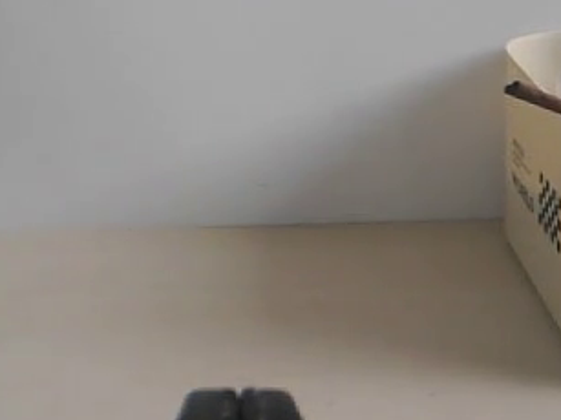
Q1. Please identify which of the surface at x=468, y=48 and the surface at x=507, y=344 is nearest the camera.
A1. the surface at x=507, y=344

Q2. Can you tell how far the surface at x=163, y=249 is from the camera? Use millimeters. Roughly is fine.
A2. approximately 666 mm

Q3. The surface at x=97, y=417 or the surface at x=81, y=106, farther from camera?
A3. the surface at x=81, y=106

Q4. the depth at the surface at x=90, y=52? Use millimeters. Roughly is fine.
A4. approximately 631 mm

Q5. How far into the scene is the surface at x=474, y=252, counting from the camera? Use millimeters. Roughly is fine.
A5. approximately 646 mm

